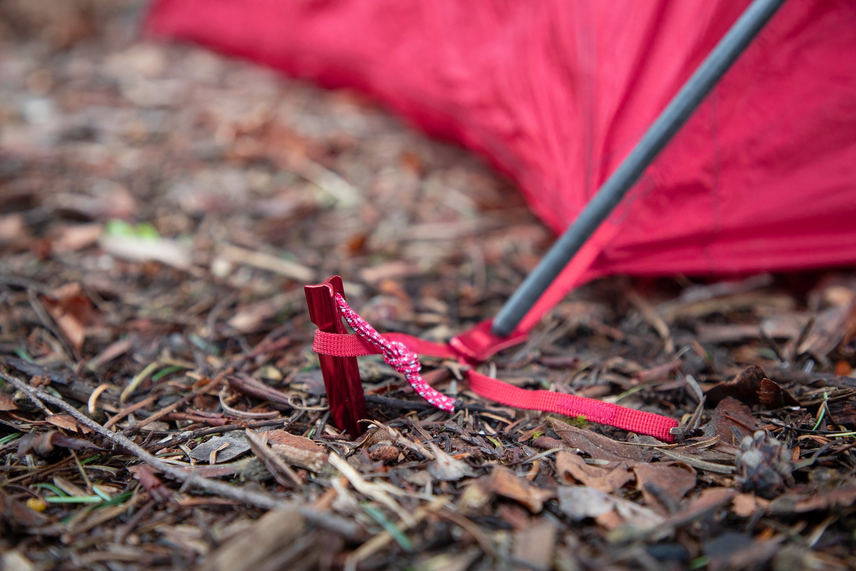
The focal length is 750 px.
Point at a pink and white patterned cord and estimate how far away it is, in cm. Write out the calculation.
Pixel: (396, 357)
Endpoints: (335, 299), (453, 412)
Size in pixels = sqrt((453 - 335)**2 + (412 - 299)**2) = 163 px
True size ~ 6.9 cm
Depth = focal length * true size / size in pixels = 750 * 6.9 / 163 = 31.7 cm
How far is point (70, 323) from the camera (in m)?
0.385
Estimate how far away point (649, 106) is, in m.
0.383
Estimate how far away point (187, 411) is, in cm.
33.5
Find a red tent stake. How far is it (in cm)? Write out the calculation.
Pixel: (337, 366)
Endpoints: (322, 283), (354, 437)
Size in pixels = sqrt((354 - 322)**2 + (437 - 283)**2) = 157 px
True size ~ 6.5 cm
Depth = focal length * true size / size in pixels = 750 * 6.5 / 157 = 31.1 cm
